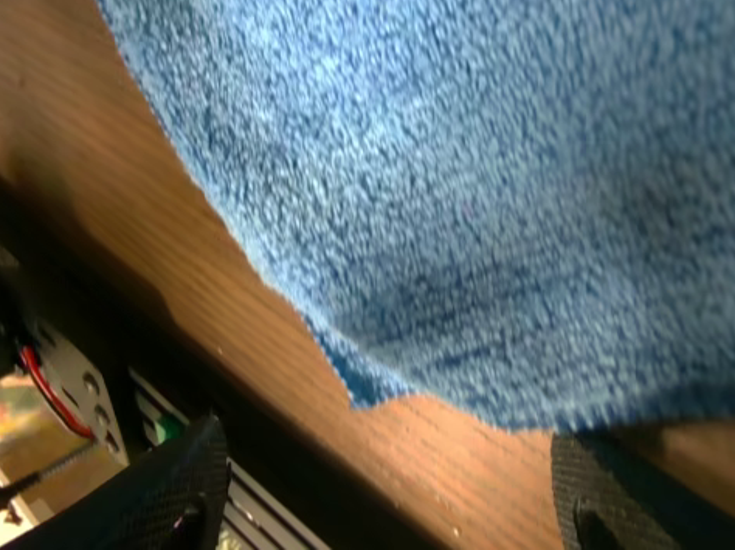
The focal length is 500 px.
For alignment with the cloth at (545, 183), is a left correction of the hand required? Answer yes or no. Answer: no
